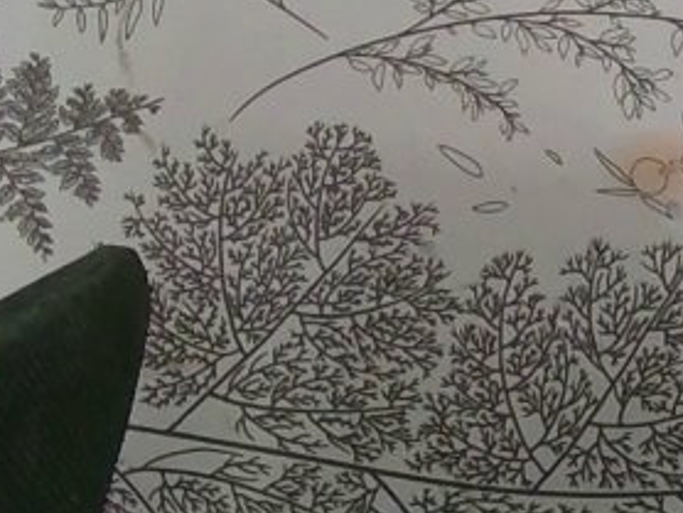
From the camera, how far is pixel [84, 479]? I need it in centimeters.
13.1 centimeters
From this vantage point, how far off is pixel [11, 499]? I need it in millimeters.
111 millimeters
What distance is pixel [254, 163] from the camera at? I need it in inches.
6.9 inches
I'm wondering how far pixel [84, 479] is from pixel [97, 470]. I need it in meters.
0.005 meters
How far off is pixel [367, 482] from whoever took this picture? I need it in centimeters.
16.6 centimeters
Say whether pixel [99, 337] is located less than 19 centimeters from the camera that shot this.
yes
